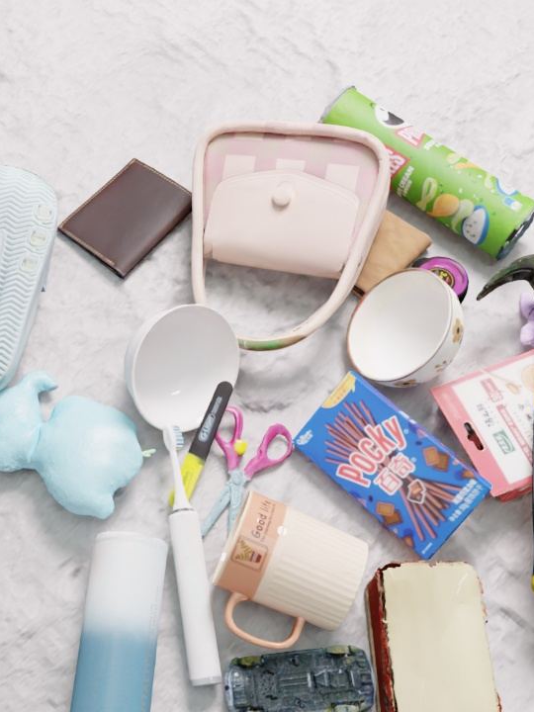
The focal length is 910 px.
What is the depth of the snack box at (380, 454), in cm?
79.8
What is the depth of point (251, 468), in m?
0.81
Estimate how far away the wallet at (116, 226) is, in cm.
94.4
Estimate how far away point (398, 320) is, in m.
0.82
